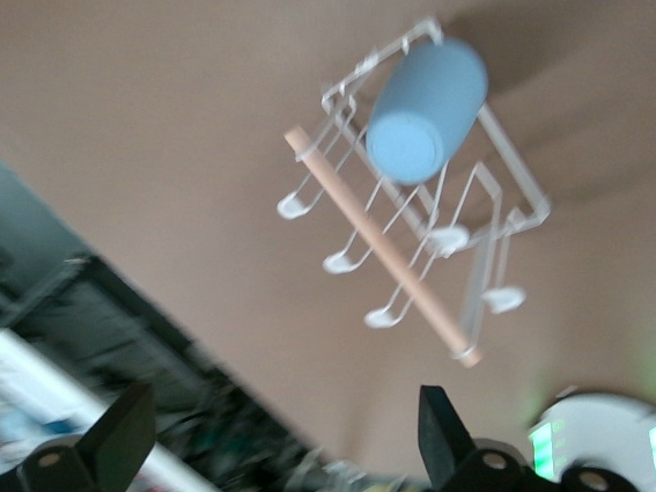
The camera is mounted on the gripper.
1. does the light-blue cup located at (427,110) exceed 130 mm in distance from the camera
yes
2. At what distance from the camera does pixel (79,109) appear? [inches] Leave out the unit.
24.3
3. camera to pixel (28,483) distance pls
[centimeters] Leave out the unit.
9.5
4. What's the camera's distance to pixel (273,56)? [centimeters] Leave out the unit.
46.2
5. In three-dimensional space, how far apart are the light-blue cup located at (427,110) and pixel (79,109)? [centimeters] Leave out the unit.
54.2
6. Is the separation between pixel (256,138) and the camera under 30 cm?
no
